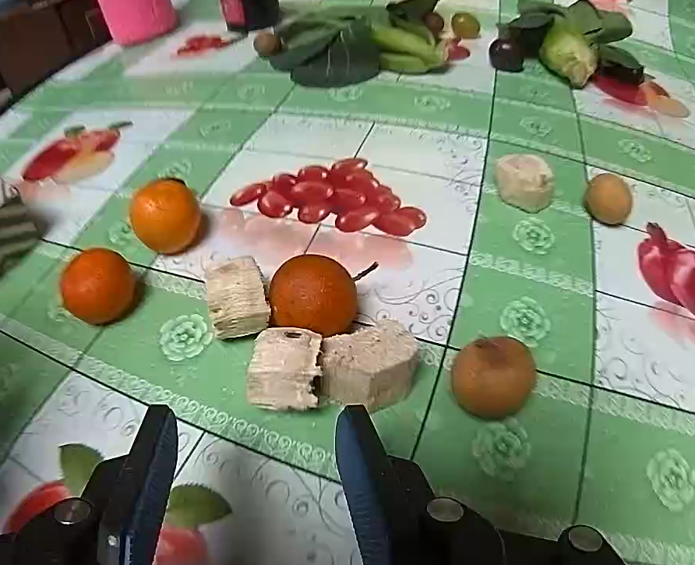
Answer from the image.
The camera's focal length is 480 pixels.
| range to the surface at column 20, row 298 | 7.9 inches |
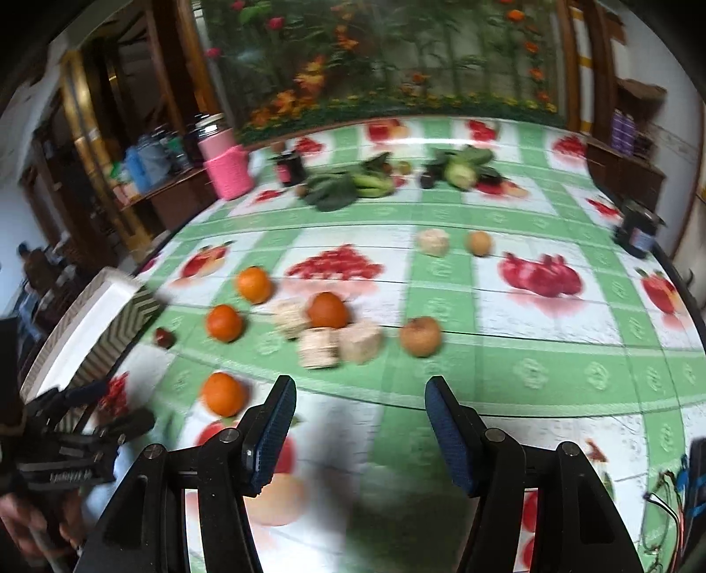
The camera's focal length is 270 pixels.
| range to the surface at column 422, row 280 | 8.9 inches |
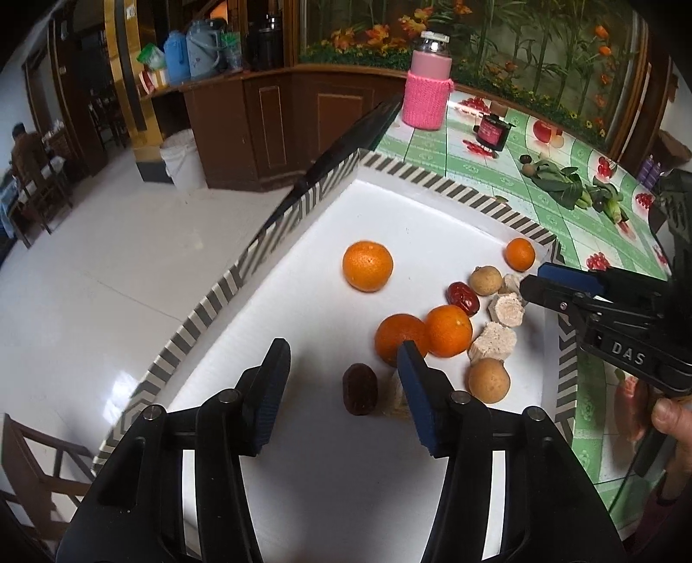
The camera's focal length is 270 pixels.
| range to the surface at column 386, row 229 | 8.9 inches |
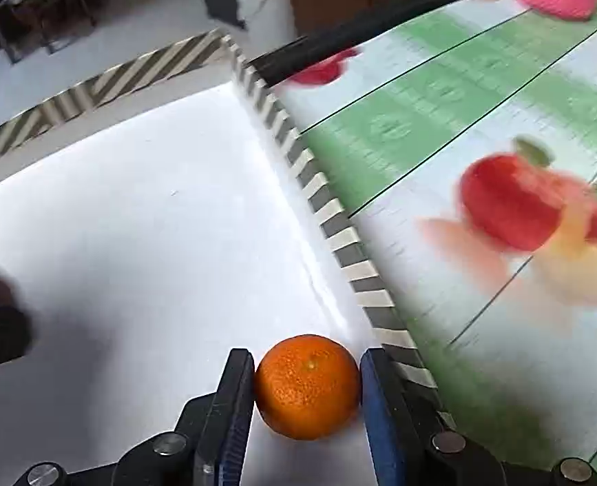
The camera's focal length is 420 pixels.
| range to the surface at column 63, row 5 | 96.5 inches |
